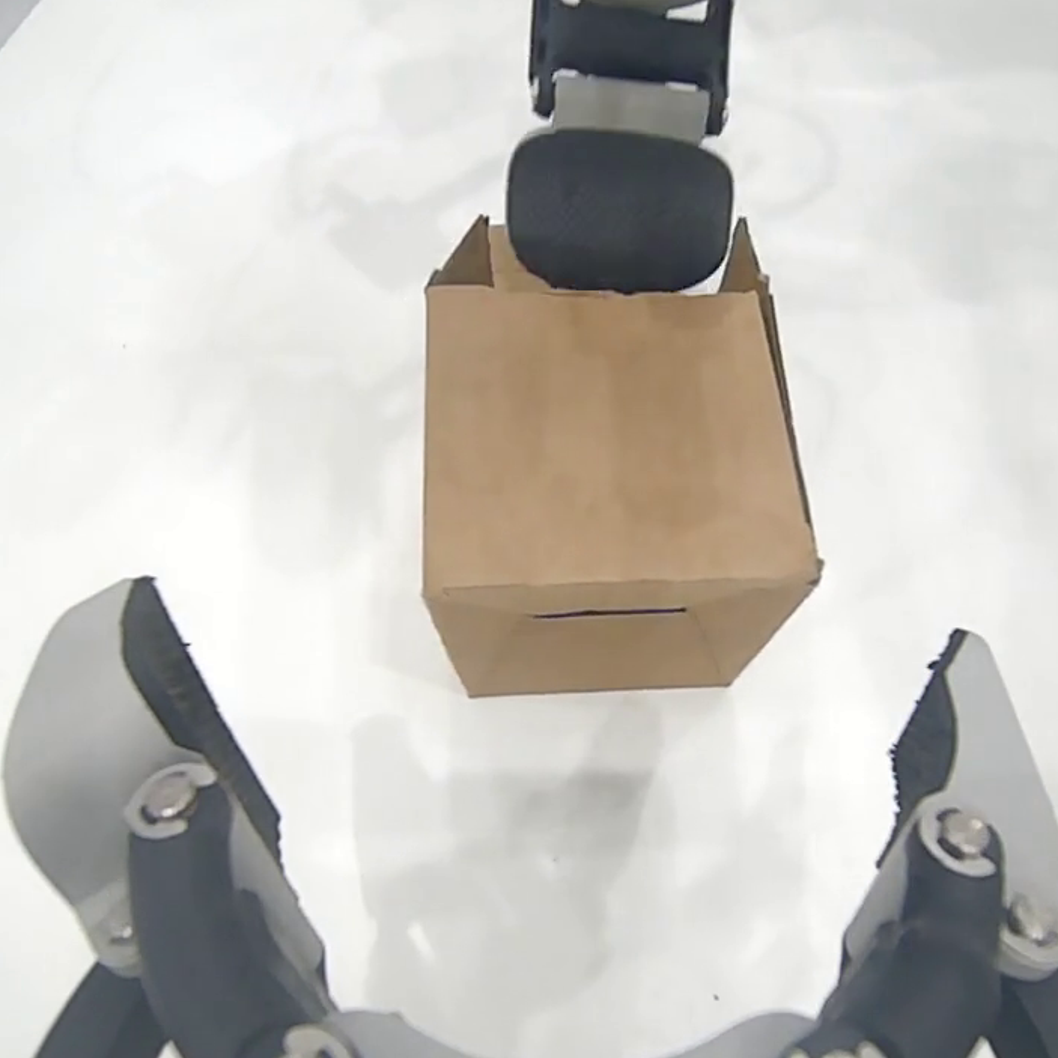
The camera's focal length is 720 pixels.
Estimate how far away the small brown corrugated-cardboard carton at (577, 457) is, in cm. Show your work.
Physical size: about 8.2 cm
Endpoints: (425, 457), (796, 457)
Apparent size = 796 - 425 = 371 px
Distance from the camera = focal length * physical size / apparent size = 720 * 8.2 / 371 = 15.9 cm
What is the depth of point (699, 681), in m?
0.21
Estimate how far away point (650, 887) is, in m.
0.20
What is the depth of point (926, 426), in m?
0.26
